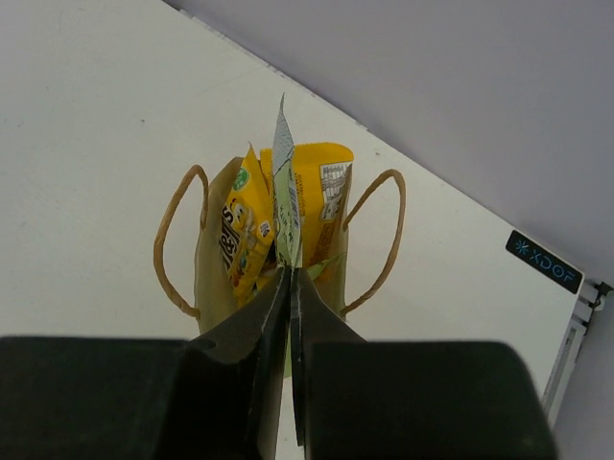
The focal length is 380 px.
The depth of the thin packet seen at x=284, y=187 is 14.6 centimetres.
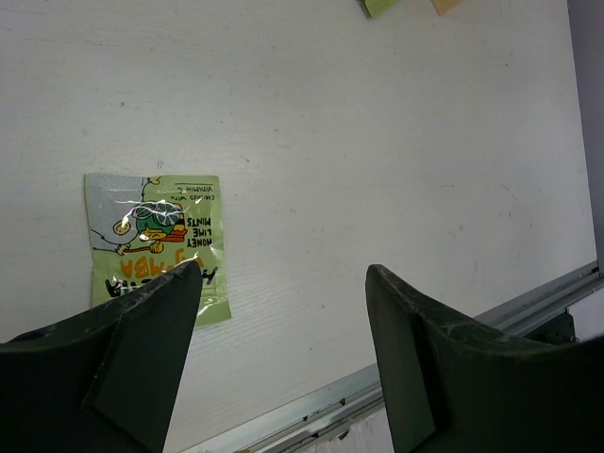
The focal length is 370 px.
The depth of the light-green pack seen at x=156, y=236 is 24.9 centimetres.
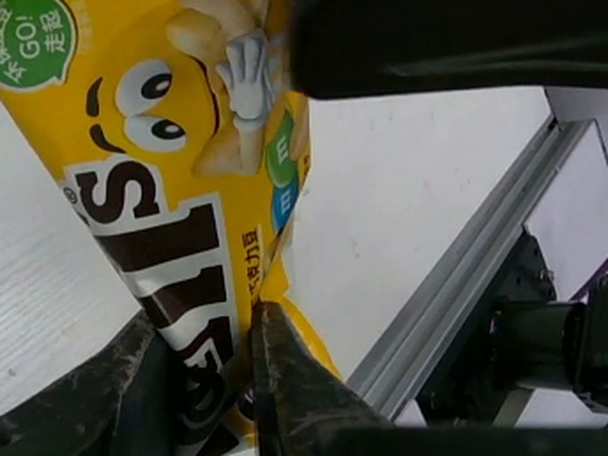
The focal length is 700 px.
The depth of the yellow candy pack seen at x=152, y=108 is 9.3 centimetres.
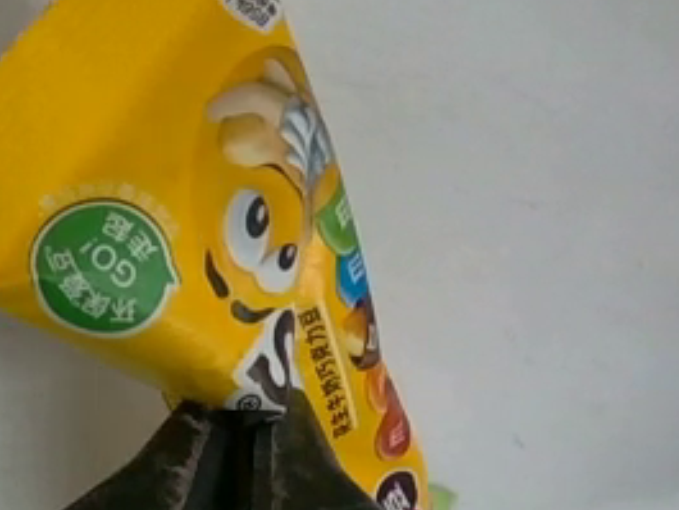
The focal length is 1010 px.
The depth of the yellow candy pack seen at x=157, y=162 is 11.5 centimetres.
